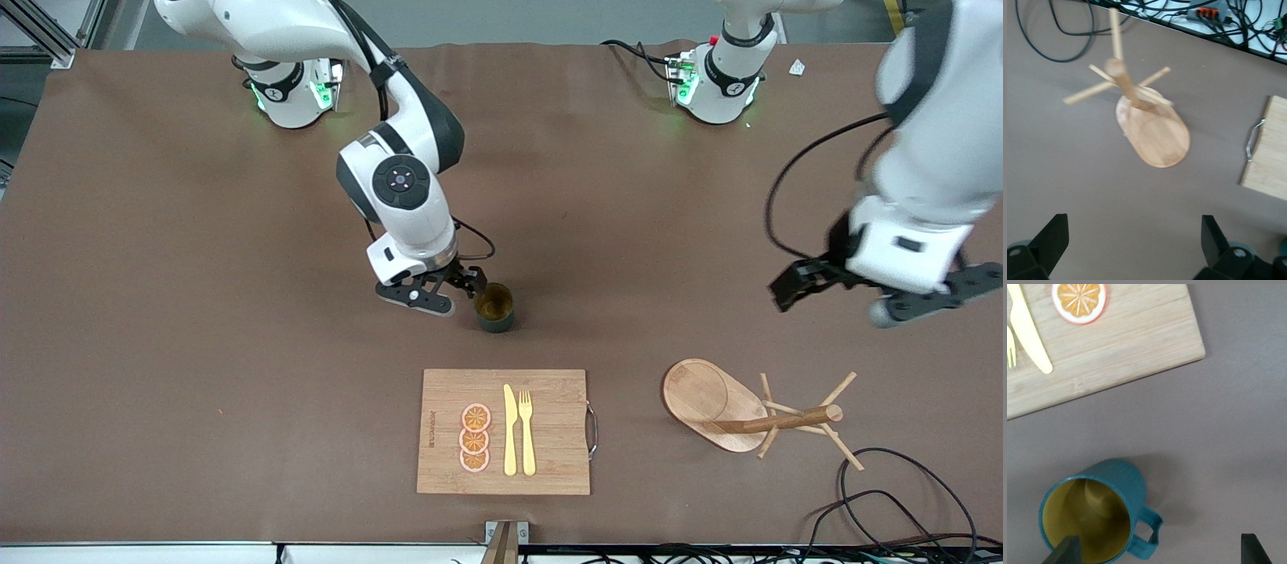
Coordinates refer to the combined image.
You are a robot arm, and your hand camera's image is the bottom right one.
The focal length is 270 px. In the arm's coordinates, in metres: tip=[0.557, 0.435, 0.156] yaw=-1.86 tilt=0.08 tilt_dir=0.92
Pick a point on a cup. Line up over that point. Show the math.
Cup: at (1093, 517)
Where the gripper would land: (1178, 479)
Offset right in the picture ≈ -0.097 m
Offset up in the picture ≈ -0.041 m
Picture right, in the arm's axes = (cos(yaw), sin(yaw)) = (cos(-1.86), sin(-1.86)) = (-0.285, -0.958)
Picture up, in the arm's axes = (-sin(yaw), cos(yaw)) = (0.958, -0.285)
Move = offset right * picture right + offset up * picture up = -0.097 * (-0.285, -0.958) + (-0.041) * (0.958, -0.285) = (-0.012, 0.105) m
New position = tip + move = (0.557, 0.435) + (-0.012, 0.105) = (0.545, 0.540) m
Distance to move = sqrt((-0.012)^2 + 0.105^2) = 0.106 m
Lined up before moving (within 0.02 m)? 0.106 >= 0.02, so no
